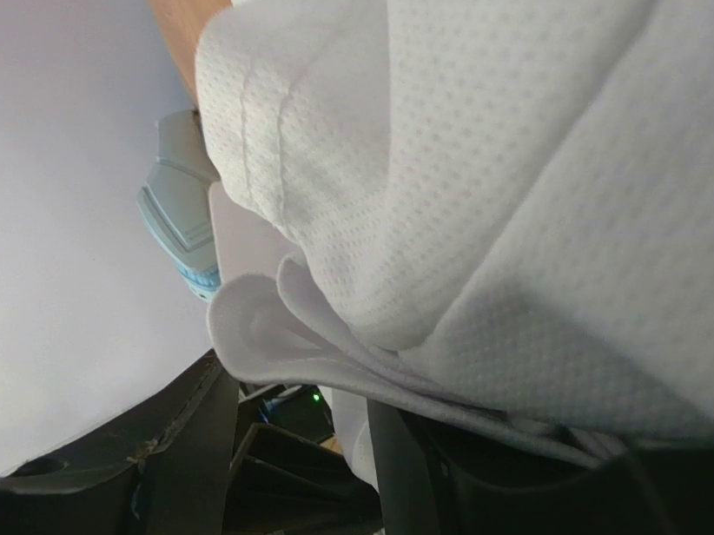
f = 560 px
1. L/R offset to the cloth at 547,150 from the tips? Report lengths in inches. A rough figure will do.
right 1 inch
